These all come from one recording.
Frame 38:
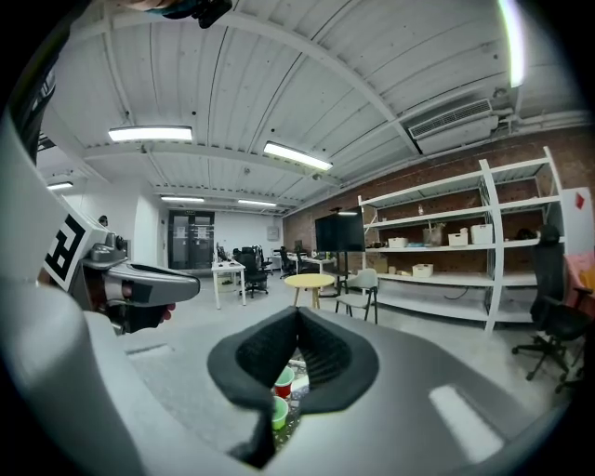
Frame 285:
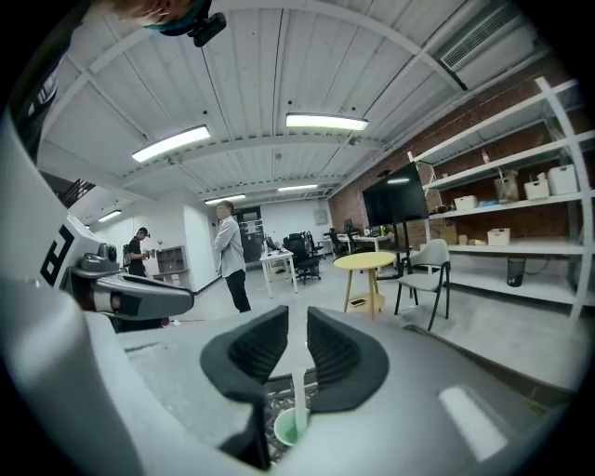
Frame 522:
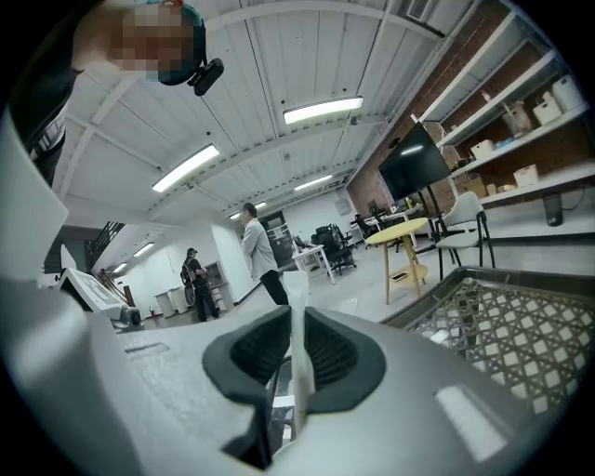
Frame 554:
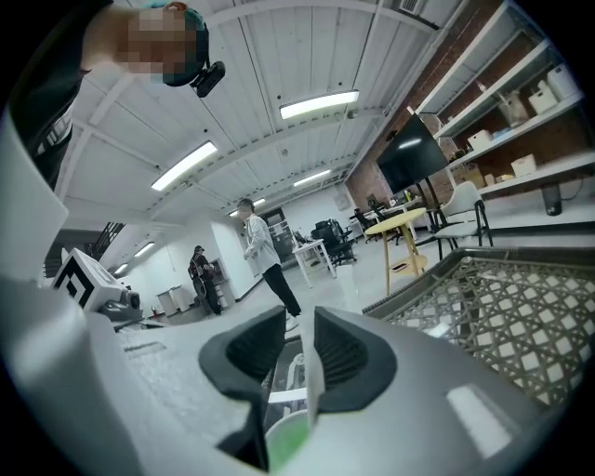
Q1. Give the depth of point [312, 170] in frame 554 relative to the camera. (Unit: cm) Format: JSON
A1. {"value_cm": 427}

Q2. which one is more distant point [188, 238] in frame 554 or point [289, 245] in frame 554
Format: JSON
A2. {"value": "point [289, 245] in frame 554"}

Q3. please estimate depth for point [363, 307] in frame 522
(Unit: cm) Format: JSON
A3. {"value_cm": 142}

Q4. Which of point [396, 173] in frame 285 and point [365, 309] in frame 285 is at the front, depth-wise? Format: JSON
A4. {"value": "point [365, 309] in frame 285"}

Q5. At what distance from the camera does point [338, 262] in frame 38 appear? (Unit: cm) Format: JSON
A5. {"value_cm": 269}

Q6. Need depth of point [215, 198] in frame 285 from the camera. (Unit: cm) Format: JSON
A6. {"value_cm": 387}

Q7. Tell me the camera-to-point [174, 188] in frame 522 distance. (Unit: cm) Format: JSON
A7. {"value_cm": 228}

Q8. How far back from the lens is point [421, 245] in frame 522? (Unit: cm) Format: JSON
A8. {"value_cm": 222}

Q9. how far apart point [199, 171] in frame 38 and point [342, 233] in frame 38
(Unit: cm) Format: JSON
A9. {"value_cm": 351}

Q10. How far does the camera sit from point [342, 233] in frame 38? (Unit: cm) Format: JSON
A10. {"value_cm": 238}

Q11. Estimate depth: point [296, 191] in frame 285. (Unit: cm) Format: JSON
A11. {"value_cm": 474}

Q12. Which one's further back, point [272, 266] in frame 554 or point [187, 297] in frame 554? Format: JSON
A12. {"value": "point [187, 297] in frame 554"}

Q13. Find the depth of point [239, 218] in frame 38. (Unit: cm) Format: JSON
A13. {"value_cm": 542}

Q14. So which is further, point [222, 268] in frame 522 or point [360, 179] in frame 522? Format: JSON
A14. {"value": "point [360, 179] in frame 522"}

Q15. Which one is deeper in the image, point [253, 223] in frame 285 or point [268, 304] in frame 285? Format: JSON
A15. {"value": "point [253, 223] in frame 285"}

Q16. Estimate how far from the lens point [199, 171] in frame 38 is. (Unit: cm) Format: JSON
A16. {"value_cm": 277}

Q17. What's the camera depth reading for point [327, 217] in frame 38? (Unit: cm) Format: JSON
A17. {"value_cm": 273}

